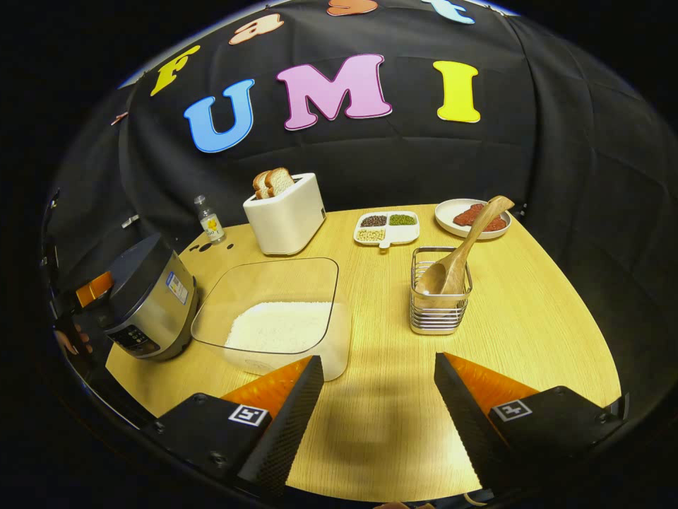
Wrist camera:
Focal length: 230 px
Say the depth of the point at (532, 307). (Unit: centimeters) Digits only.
26.3

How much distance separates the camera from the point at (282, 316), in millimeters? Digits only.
372

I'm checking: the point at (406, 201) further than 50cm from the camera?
Yes.

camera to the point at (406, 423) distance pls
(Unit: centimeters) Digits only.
18.7

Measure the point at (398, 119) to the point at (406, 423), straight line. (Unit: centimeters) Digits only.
83.8

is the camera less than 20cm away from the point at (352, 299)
No.

